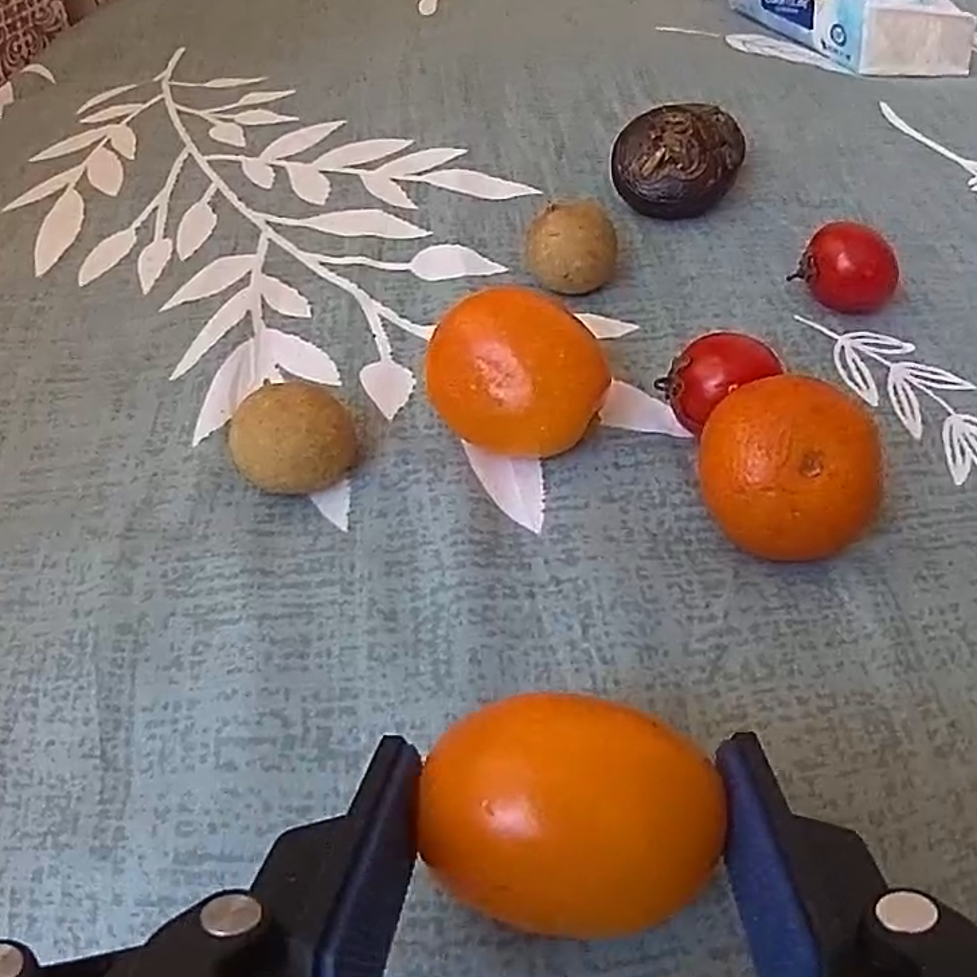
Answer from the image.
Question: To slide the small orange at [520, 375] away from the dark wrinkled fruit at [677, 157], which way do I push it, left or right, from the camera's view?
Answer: left

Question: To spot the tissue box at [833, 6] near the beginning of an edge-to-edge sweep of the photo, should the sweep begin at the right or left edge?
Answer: right

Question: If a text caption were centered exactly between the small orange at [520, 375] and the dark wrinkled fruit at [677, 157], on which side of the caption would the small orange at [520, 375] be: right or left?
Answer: left

